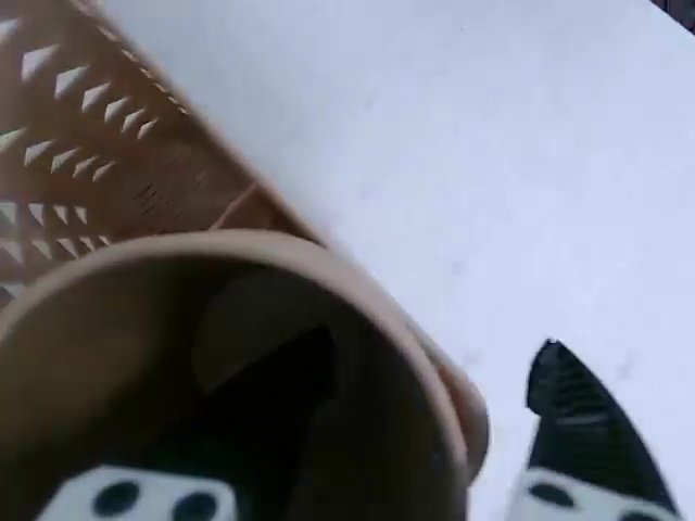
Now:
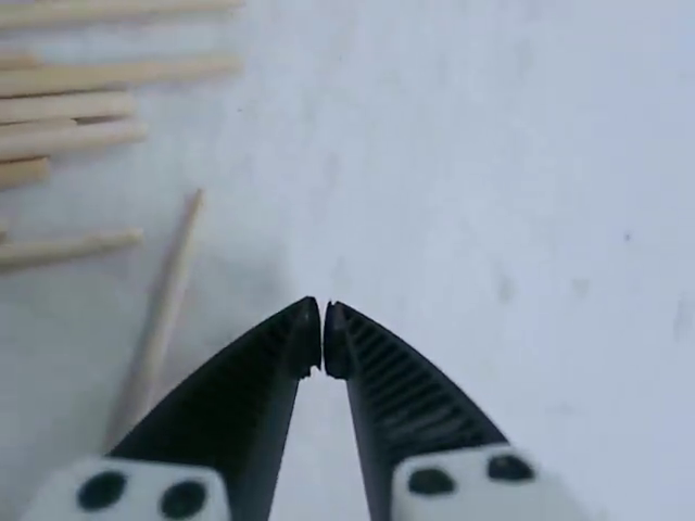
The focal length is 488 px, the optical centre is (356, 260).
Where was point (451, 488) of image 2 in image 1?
on the gripper
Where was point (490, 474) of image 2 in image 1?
on the gripper
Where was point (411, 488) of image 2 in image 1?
on the gripper
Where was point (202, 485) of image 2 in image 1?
on the gripper
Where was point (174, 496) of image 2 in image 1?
on the gripper
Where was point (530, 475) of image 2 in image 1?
on the gripper
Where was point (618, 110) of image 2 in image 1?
out of view
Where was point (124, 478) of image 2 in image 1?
on the gripper
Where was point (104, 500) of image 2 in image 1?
on the gripper
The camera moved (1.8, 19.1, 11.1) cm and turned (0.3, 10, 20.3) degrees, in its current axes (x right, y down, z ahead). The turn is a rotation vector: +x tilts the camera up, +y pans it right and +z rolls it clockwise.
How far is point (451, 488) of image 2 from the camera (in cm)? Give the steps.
Same point in image 1: it moves with the camera, so can't triangulate
Estimated depth ~ 7.6 cm
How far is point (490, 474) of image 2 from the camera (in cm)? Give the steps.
Same point in image 1: it moves with the camera, so can't triangulate
Estimated depth ~ 7.8 cm
